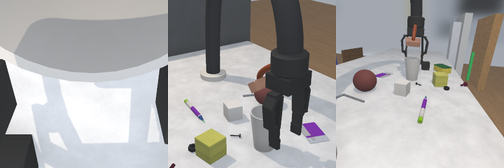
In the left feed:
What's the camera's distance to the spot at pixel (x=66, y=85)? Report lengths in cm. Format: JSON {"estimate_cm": 19.5}
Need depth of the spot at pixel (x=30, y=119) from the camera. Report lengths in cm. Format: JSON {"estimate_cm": 21.9}
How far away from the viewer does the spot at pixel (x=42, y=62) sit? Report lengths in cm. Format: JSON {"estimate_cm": 6.7}
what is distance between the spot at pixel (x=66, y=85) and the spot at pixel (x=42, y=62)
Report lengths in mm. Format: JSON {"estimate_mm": 128}
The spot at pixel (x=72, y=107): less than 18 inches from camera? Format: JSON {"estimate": true}
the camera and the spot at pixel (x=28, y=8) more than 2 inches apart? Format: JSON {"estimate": true}
